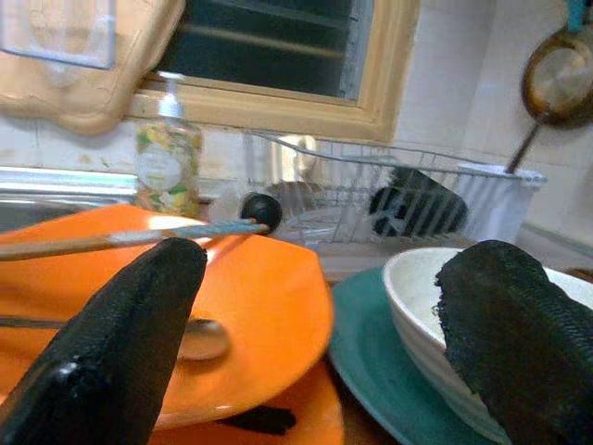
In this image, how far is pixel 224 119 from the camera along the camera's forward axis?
24.08 inches

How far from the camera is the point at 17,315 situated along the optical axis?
18.1 centimetres

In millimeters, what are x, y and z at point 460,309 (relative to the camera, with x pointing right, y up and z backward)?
(39, -21, -87)

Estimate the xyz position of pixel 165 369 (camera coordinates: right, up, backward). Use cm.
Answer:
(-2.7, -3.2, -7.8)

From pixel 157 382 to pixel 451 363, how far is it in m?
0.067

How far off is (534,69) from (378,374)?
58.5 centimetres

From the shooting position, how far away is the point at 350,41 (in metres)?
0.708

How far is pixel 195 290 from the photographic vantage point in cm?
9.8

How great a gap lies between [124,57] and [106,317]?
1.853 ft

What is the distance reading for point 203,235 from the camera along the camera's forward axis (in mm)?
261

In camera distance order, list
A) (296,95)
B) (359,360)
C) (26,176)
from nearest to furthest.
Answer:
(359,360) → (26,176) → (296,95)

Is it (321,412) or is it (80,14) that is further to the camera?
(80,14)

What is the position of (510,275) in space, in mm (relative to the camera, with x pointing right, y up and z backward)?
(44, -12, -76)

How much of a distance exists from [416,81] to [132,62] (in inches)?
19.13

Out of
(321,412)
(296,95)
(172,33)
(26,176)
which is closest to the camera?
(321,412)

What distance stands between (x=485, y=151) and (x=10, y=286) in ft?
2.402

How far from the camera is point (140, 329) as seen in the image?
0.222 feet

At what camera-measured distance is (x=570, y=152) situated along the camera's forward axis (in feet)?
1.832

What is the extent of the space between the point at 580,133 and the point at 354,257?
416 mm

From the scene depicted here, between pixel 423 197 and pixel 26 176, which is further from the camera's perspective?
pixel 26 176

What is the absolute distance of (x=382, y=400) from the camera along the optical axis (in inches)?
7.20

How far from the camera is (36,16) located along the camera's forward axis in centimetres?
46.9

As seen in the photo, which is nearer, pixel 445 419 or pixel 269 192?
pixel 445 419
